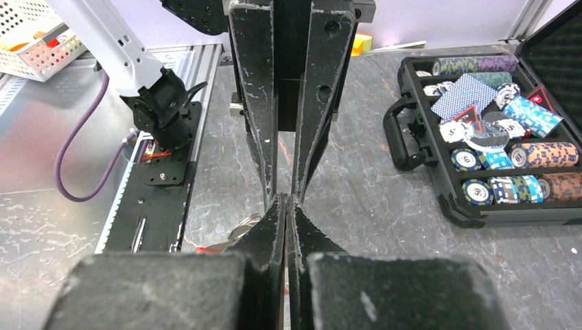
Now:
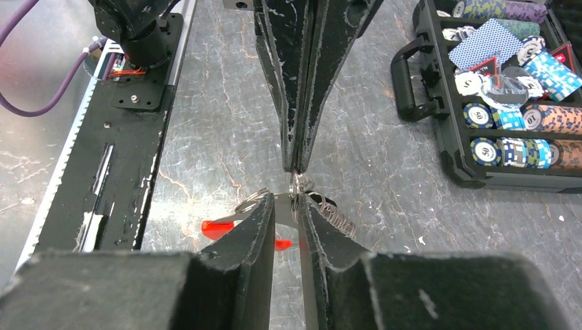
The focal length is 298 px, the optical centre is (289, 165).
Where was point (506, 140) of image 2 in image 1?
[495, 179]
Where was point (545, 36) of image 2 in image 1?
[520, 81]
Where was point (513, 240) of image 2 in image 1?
[526, 277]
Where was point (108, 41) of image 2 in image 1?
[142, 131]
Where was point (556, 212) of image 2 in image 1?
[567, 245]
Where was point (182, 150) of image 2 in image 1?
[203, 217]
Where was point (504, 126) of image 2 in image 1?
[491, 166]
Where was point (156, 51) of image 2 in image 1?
[180, 135]
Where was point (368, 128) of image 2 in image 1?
[368, 181]
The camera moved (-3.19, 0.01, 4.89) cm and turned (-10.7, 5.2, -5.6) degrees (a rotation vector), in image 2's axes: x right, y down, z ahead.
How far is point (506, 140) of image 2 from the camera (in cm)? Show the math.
Match in image 1: (495, 179)
Lens distortion: small
Without the rotation = (495, 179) rotated by (10.7, -5.2, 5.6) degrees = (458, 142)
Parallax in x = 458 − 506 = -48 px
Pixels from centre = 458 − 289 = 169 px
Depth = (focal length × move right − pixels from centre × move ahead) ÷ parallax = (298 × (-3.19) − 169 × 4.89) ÷ (-48) = (-950.62 − 826.41) ÷ (-48) = -1777.03 ÷ (-48) = 37.0 cm
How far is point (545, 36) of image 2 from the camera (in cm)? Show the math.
Match in image 1: (520, 81)
Lens distortion: small
Without the rotation = (520, 81) rotated by (10.7, -5.2, 5.6) degrees = (502, 47)
Parallax in x = 502 − 545 = -43 px
Pixels from centre = 502 − 289 = 213 px
Depth = (focal length × move right − pixels from centre × move ahead) ÷ parallax = (298 × (-3.19) − 213 × 4.89) ÷ (-43) = (-950.62 − 1041.57) ÷ (-43) = -1992.19 ÷ (-43) = 46.3 cm
